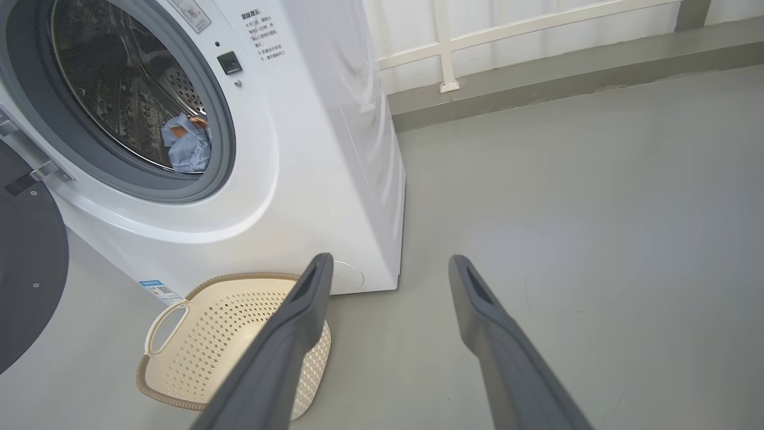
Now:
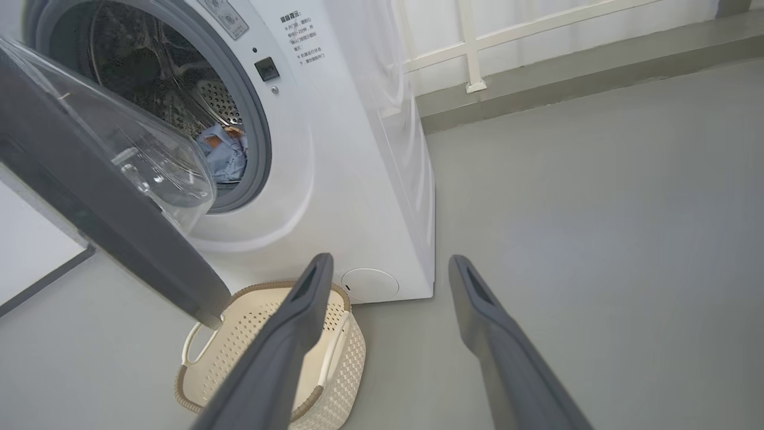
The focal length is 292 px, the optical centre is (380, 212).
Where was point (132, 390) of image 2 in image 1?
[94, 382]
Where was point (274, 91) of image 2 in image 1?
[237, 84]
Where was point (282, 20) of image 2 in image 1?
[242, 17]
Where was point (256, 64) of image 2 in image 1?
[219, 58]
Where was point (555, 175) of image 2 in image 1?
[518, 176]
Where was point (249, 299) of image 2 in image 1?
[215, 290]
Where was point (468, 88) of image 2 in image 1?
[441, 88]
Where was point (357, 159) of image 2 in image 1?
[319, 155]
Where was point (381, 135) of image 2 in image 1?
[343, 132]
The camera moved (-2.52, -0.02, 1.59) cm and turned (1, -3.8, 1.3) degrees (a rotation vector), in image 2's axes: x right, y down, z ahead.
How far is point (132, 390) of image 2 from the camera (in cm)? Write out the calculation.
Same point in image 1: (94, 382)
Lens distortion: too large to triangulate
Depth ≈ 60.4 cm
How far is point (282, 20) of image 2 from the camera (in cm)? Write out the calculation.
Same point in image 1: (242, 17)
Lens distortion: small
Corrected for the turn = (242, 17) rotated by (-1, 3.8, -1.3) degrees = (262, 33)
Disparity in x = 262 − 282 = -20 px
Pixels from centre = 262 − 380 = -118 px
Depth = (focal length × move right − pixels from centre × move ahead) / disparity = (292 × (-2.52) − (-118) × 1.59) / (-20) = (-735.84 − (-187.62)) / (-20) = -548.22 / (-20) = 27.4 cm
